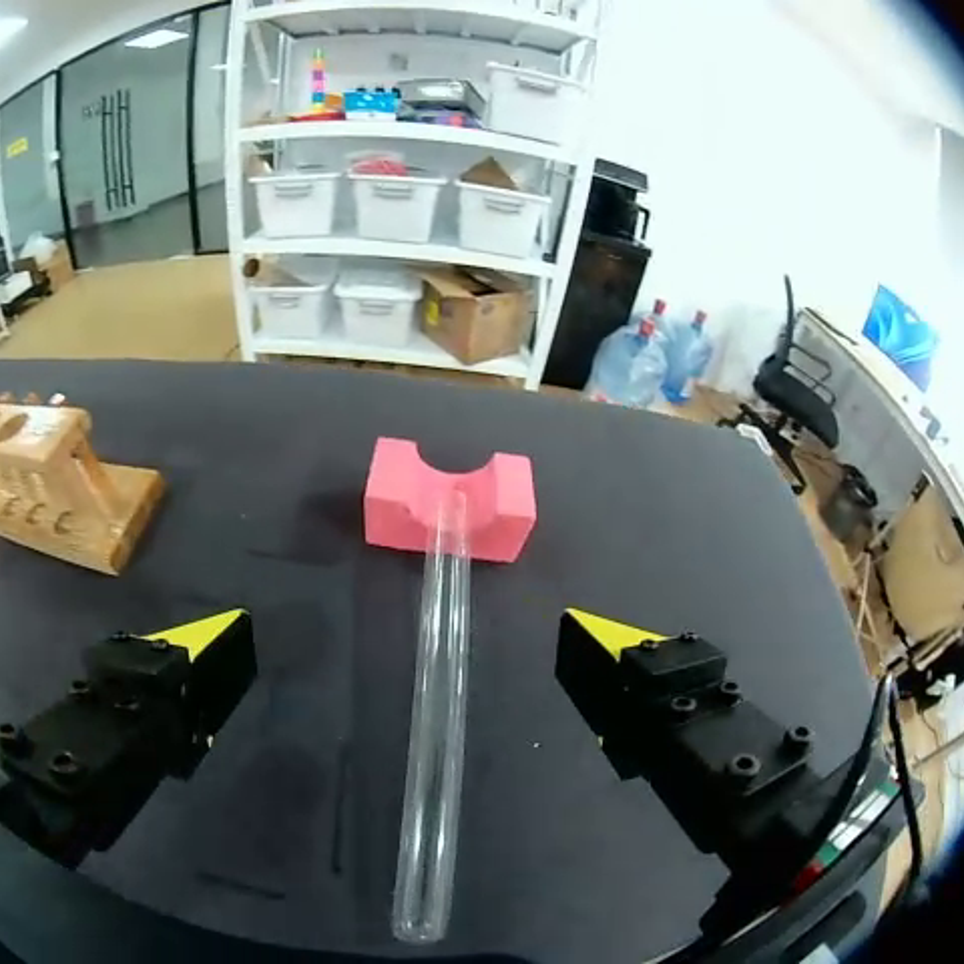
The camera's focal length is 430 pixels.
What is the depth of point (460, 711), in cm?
15.7
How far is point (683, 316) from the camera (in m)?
1.749
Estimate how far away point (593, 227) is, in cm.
136.9
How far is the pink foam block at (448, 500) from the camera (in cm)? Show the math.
True size ~ 7.9 cm
Edge pixels: (365, 489), (534, 513)
Size in pixels = sqrt((534 - 365)**2 + (513 - 489)**2) = 171 px
Distance = focal length * true size / size in pixels = 430 * 7.9 / 171 = 19.9 cm
